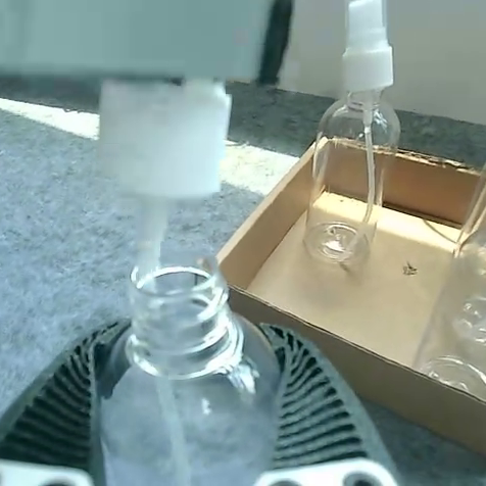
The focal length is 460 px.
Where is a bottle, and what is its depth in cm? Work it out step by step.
Position in the image: (360, 123)
Edges: (330, 262), (384, 17)
Size in the image = √((384 − 330)² + (262 − 17)²) = 251 px
Actual size ≈ 13.5 cm
Depth = focal length × actual size ÷ size in the image = 460 × 13.5 ÷ 251 = 24.7 cm
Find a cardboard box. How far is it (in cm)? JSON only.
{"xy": [366, 318], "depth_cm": 24.7}
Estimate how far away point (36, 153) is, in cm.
40.4
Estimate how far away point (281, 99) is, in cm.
45.1
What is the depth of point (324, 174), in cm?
26.2
